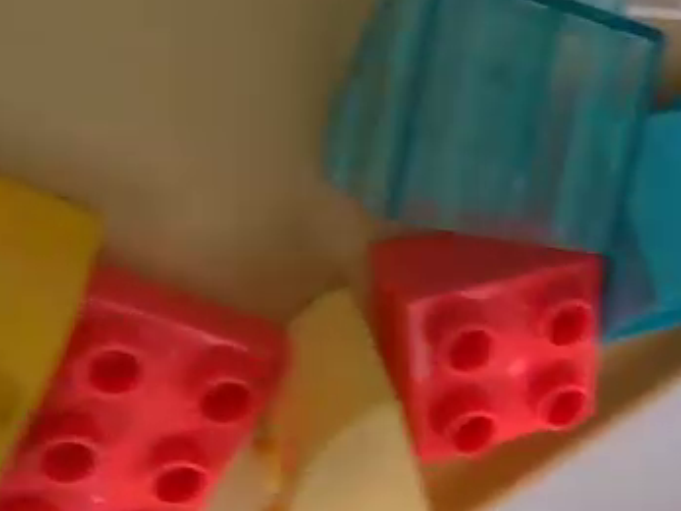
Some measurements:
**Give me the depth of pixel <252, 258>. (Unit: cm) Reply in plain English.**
It's roughly 12.4 centimetres from the lens.

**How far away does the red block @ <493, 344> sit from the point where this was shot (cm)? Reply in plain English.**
11.6 centimetres.

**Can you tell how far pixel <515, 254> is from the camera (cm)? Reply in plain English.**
11.8 centimetres.

